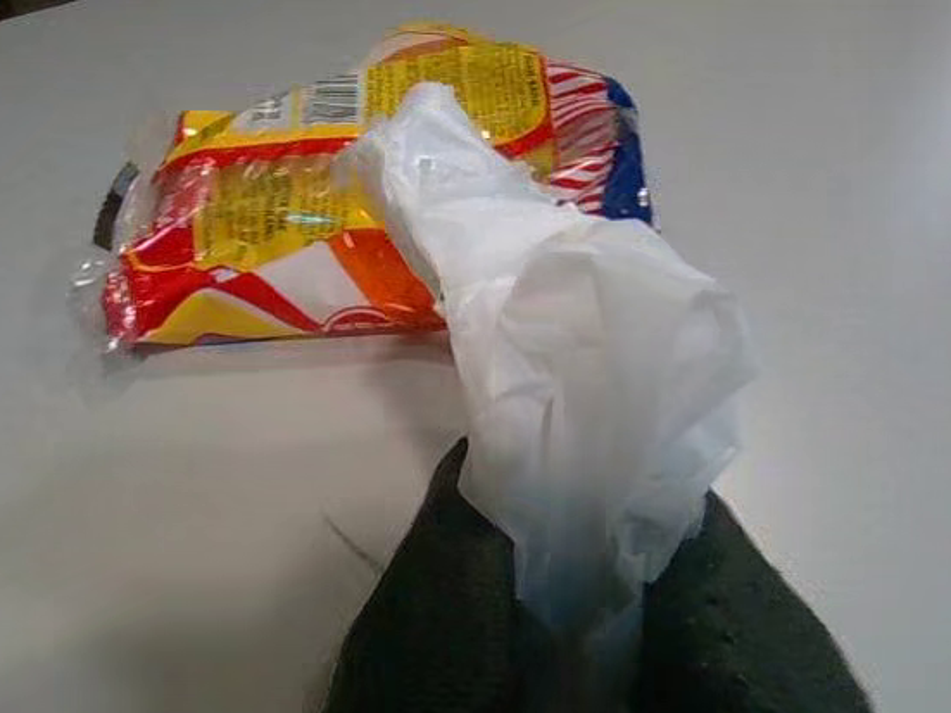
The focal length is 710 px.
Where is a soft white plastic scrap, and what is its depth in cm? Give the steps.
Location: (601, 353)
Edge pixels: (460, 373), (715, 281)
Size in pixels = √((715 - 460)² + (373 - 281)²) = 271 px
True size ≈ 2.8 cm
Depth = focal length × true size / size in pixels = 710 × 2.8 / 271 = 7.3 cm
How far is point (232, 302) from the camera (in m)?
0.144
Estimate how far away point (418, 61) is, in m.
0.182
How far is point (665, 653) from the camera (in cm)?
6.4
